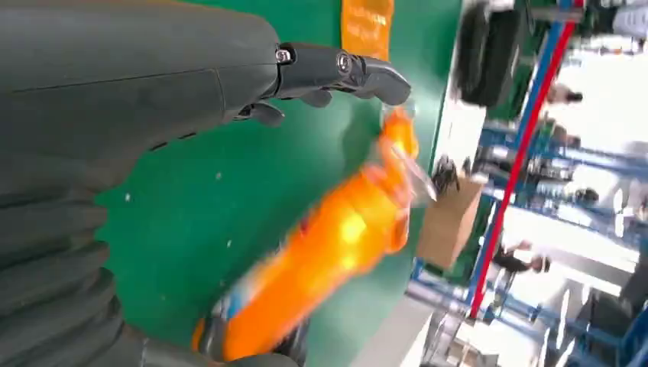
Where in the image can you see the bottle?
(328, 261)

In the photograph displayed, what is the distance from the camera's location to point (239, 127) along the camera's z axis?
1.066 ft

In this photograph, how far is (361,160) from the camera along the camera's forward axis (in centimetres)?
57.5

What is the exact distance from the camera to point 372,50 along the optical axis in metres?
0.470
